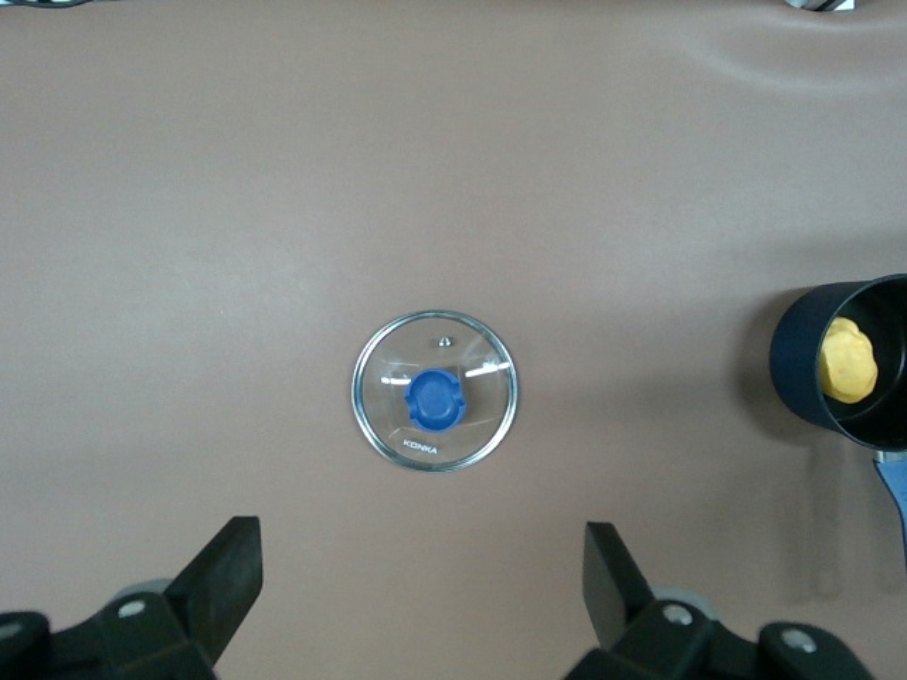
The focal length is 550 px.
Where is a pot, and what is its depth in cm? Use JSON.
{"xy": [808, 371], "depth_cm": 52.6}
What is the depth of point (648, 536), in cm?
60.4
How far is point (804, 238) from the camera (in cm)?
58.9
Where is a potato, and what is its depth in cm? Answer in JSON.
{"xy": [849, 359], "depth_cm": 54.6}
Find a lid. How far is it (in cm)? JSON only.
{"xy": [435, 390], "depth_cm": 52.8}
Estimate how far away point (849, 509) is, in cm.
61.2
